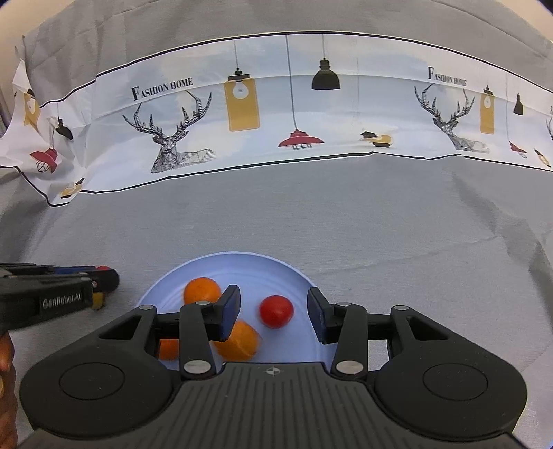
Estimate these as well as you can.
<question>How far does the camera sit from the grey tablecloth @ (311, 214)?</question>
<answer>33.5 cm.</answer>
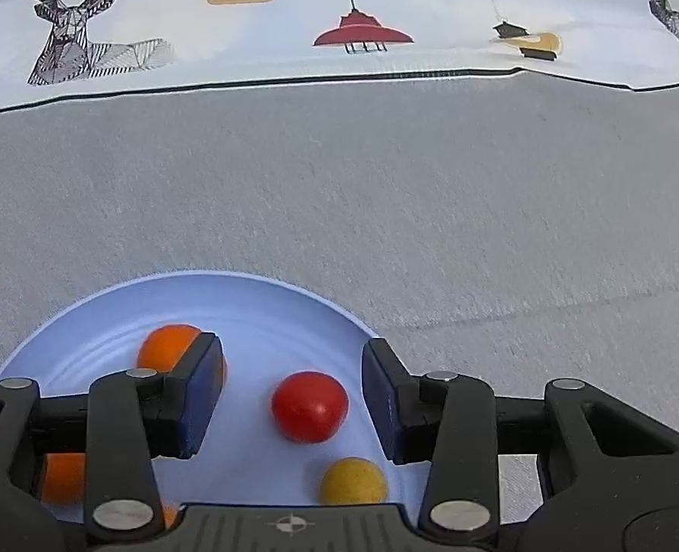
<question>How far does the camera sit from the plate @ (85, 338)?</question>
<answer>25.5 cm.</answer>
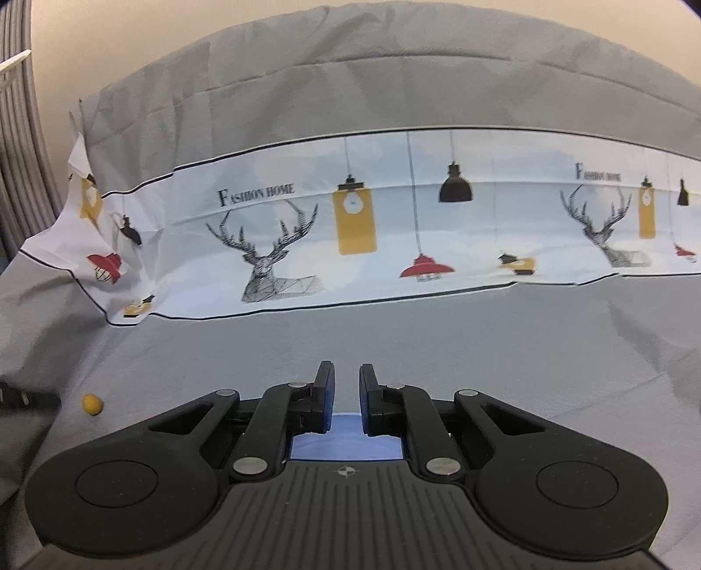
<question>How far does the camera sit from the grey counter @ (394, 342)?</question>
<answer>37.3 cm.</answer>
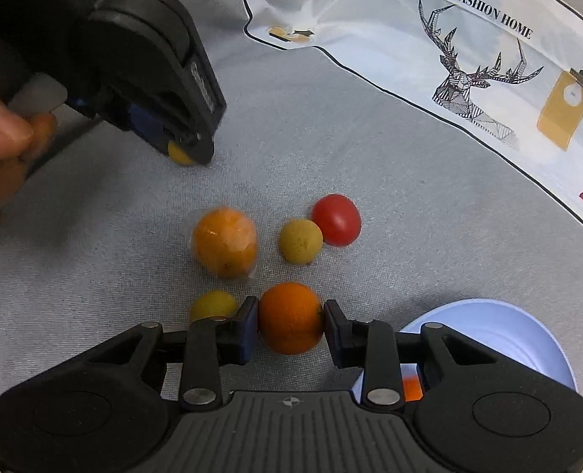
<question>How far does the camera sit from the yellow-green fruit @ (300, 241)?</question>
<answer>18.5 cm.</answer>
